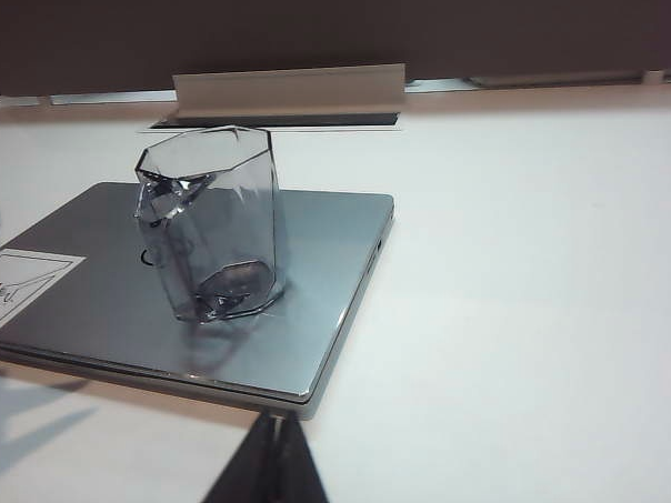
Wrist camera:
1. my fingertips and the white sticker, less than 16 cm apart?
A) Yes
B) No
B) No
